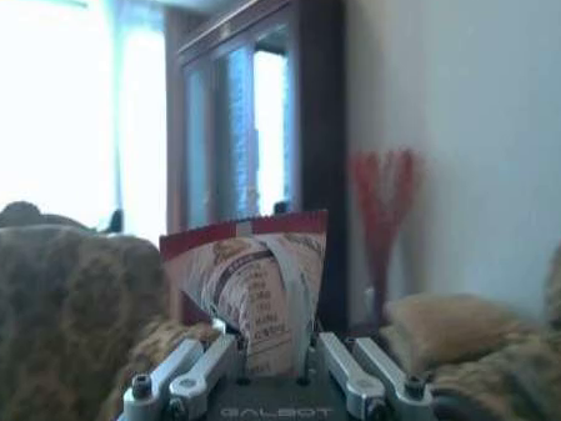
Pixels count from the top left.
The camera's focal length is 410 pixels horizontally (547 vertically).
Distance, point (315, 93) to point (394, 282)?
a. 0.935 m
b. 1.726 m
a
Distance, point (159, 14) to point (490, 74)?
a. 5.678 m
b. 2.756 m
b
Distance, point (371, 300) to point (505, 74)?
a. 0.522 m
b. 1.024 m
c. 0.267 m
b
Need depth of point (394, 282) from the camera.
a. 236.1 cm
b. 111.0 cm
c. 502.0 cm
a
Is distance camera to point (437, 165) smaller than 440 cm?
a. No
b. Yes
b
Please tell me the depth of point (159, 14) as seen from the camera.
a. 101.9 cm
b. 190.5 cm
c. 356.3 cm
c
